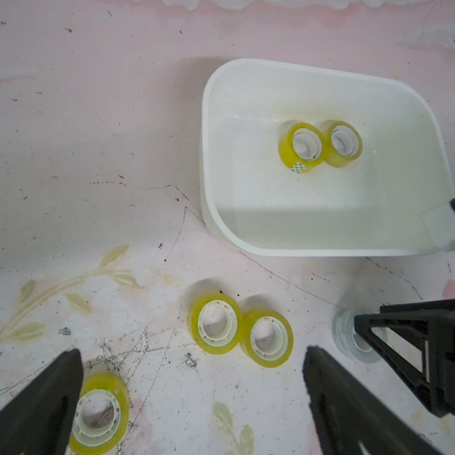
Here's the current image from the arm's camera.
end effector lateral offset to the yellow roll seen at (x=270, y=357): Right by 69 mm
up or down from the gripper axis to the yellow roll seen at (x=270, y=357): Down
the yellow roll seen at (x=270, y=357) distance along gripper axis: 90 mm
